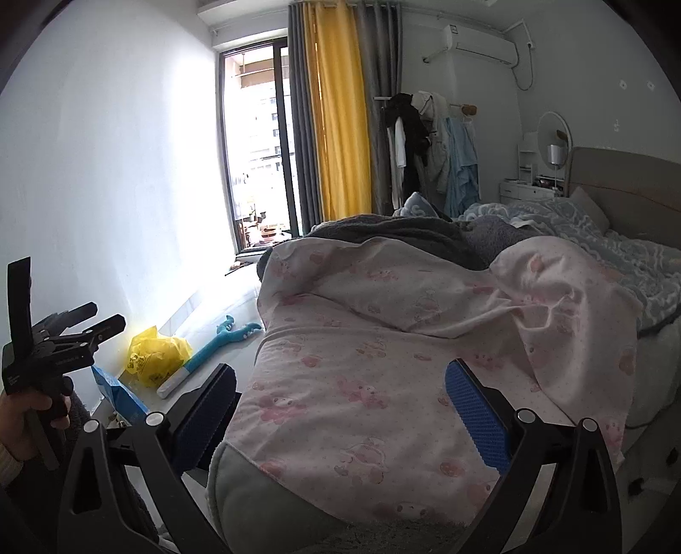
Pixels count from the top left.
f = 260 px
[request] More than 60 centimeters between the camera and the pink quilt at (383, 341)? Answer in JSON.
[reply] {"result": false}
[request] I need to know: is the spot at (313, 382) over 50 centimeters from the camera? Answer in JSON.
[reply] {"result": false}
[request] Estimate the camera's range to the spot at (482, 352). Use centimeters. Answer in JSON.
[reply] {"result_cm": 36.1}
[request] Find the distance between the spot at (402, 148) and the camera. Use centimeters. Answer in JSON.
[reply] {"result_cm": 167.7}
[request] Estimate the distance from the camera to the spot at (310, 256). Use centimeters. Answer in JSON.
[reply] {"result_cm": 55.4}
